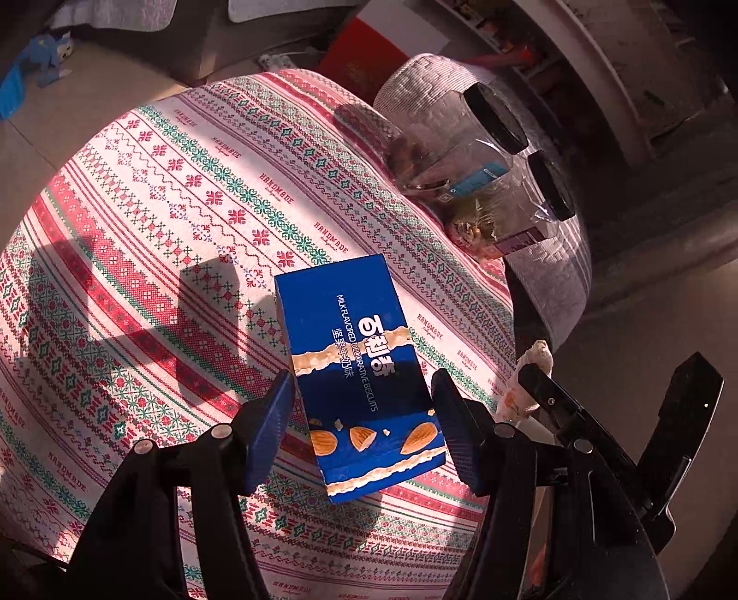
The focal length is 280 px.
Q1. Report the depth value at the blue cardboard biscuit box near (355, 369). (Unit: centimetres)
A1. Around 11.7 centimetres.

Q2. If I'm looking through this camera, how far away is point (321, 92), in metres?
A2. Roughly 0.299 metres.

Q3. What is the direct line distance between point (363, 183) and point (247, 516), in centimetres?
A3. Looks like 34.3 centimetres.

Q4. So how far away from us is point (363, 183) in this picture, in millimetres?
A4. It's 299 millimetres away.

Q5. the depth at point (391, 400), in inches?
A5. The depth is 4.5 inches.

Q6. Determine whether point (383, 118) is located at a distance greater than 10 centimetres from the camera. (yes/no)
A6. yes

